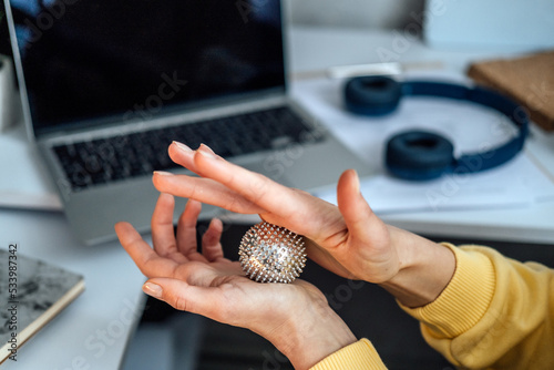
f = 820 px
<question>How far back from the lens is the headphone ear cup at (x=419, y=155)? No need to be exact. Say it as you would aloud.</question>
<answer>seventy-seven centimetres</answer>
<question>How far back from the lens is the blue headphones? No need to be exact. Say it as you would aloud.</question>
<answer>eighty-one centimetres</answer>
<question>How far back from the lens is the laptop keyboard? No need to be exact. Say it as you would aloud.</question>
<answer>eighty-three centimetres</answer>
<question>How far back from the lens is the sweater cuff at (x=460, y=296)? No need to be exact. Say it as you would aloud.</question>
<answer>sixty-seven centimetres</answer>
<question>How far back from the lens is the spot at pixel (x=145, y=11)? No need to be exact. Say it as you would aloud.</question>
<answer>eighty-three centimetres</answer>
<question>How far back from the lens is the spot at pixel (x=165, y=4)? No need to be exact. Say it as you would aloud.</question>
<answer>eighty-four centimetres</answer>
